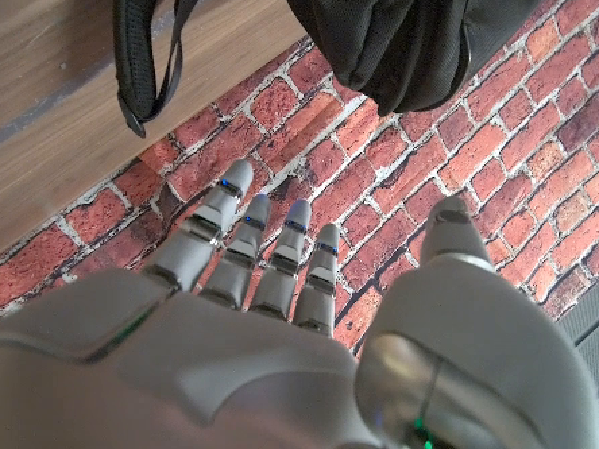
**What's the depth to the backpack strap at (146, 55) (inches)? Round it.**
Approximately 9 in.

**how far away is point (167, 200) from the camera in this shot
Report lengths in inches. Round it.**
Approximately 21 in.

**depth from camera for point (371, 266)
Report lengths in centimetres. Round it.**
Approximately 63 cm.

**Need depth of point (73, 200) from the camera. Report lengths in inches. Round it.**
Approximately 21 in.

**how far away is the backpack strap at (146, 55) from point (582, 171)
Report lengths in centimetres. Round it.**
Approximately 92 cm.

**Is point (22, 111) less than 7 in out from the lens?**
Nope.

